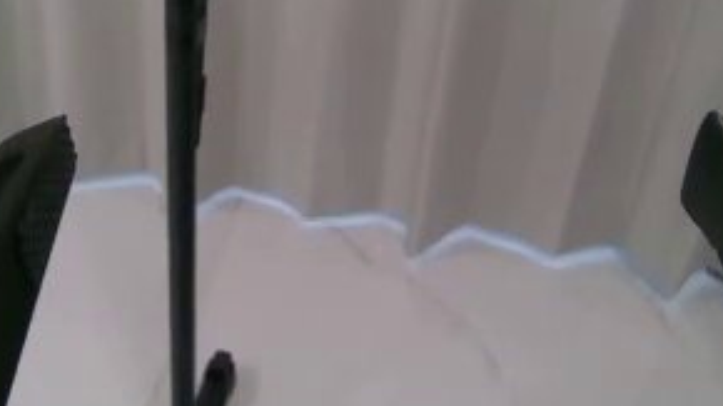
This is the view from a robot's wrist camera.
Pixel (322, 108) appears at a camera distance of 1.30 m.
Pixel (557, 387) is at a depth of 1.15 m.
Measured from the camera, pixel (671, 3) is 1.17 m away.
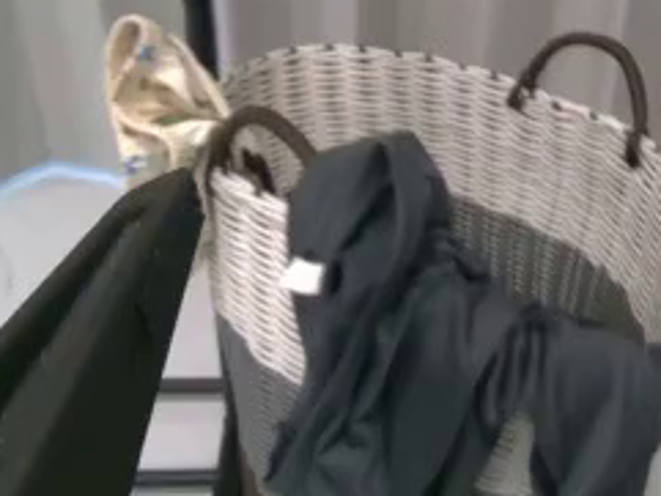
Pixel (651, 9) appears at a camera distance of 1.27 m.
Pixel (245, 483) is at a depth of 0.81 m.
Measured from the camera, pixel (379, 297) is 0.51 m away.
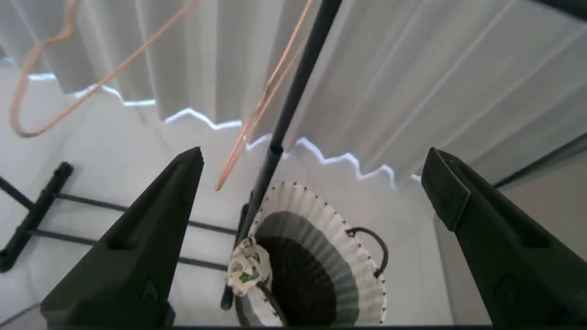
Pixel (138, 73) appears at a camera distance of 1.25 m.
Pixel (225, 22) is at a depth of 0.98 m.
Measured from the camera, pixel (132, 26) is 1.06 m away.
